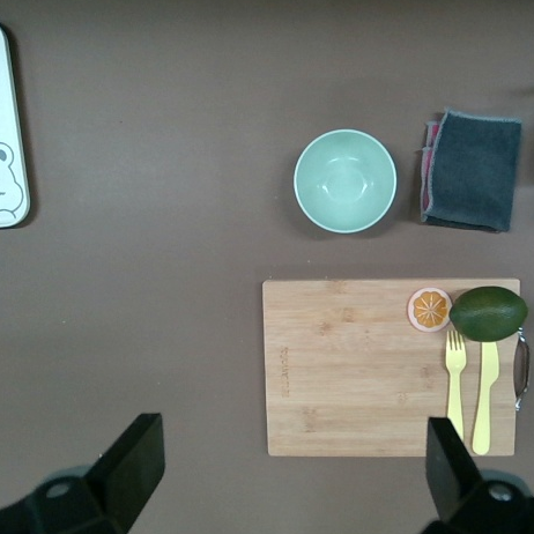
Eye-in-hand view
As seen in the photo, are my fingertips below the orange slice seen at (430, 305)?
yes
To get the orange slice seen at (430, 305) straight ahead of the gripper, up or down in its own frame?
down
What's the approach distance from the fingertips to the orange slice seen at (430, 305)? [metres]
approximately 0.403 metres
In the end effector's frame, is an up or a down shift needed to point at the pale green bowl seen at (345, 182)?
up
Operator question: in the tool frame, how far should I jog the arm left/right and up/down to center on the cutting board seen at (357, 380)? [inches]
2.1 inches to the right, 5.6 inches down
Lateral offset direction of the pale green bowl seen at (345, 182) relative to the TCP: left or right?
right
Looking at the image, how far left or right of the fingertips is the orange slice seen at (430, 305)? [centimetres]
14.4 centimetres to the right
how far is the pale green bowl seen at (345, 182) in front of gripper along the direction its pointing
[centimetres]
approximately 41.7 centimetres
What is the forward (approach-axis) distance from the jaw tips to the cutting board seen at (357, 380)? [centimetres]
approximately 41.0 centimetres
